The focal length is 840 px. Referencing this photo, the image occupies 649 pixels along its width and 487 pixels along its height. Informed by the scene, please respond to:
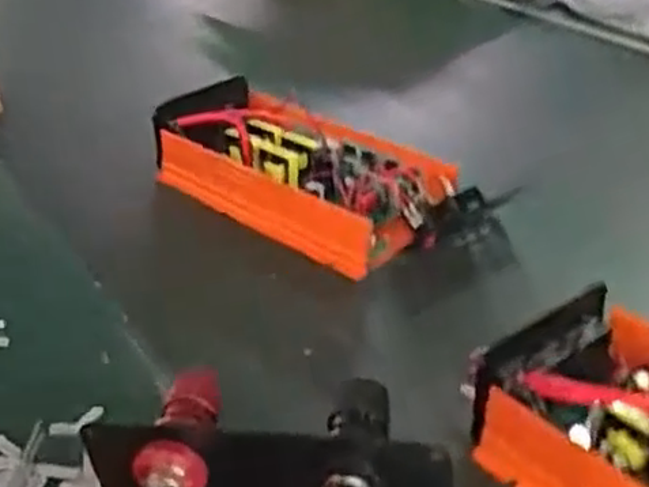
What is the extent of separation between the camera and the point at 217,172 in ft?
2.632

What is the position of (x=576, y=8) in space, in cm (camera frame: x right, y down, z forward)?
(34.3, -32.8, 121.6)

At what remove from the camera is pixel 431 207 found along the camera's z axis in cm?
76.7

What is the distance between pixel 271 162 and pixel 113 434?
0.596 meters

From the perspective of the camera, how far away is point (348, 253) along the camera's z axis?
73.7 centimetres

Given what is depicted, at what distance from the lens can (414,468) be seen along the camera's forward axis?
215 mm

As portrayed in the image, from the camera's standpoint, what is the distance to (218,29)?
1584 millimetres

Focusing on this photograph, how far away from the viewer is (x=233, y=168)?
792mm

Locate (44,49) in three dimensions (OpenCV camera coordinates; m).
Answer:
(-0.627, -0.434, 1.799)

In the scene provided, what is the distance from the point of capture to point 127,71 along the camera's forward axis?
1.769 m

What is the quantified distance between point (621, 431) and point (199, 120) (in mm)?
473

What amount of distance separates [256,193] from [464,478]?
12.37 inches

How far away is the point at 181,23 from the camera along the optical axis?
5.480 feet

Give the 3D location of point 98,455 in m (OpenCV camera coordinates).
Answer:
(-0.062, 0.058, 0.231)

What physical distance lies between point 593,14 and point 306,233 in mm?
673

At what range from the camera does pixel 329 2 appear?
1500mm

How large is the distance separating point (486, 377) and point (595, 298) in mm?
104

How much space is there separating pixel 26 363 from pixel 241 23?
1122 millimetres
